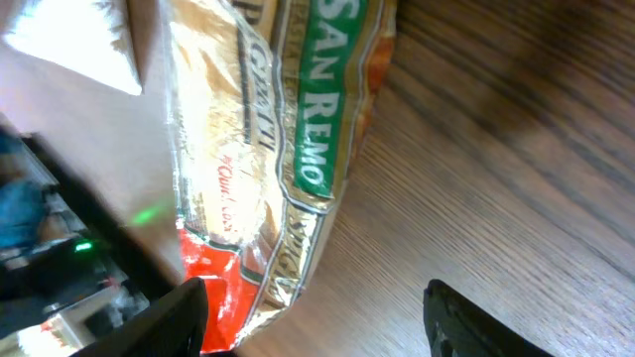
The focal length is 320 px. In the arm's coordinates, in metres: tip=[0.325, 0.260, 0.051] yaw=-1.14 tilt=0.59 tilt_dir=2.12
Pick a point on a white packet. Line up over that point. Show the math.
White packet: pixel (71, 33)
Where the gripper would land: (391, 205)
Offset right in the image ~ -0.190 m
Offset up in the image ~ 0.062 m
Image right, in the arm's axes = (cos(yaw), sin(yaw)) = (cos(-1.14), sin(-1.14)) = (0.418, -0.909)
Image up, in the arm's axes = (-sin(yaw), cos(yaw)) = (0.909, 0.418)
Move = offset right * image right + offset up * image up = -0.190 * (0.418, -0.909) + 0.062 * (0.909, 0.418) = (-0.023, 0.199) m
Goal = tip + move = (0.325, 0.260) + (-0.023, 0.199) = (0.302, 0.459) m
Distance to move = sqrt((-0.023)**2 + 0.199**2) = 0.200 m
Lined up already (within 0.02 m)? 0.200 >= 0.02, so no
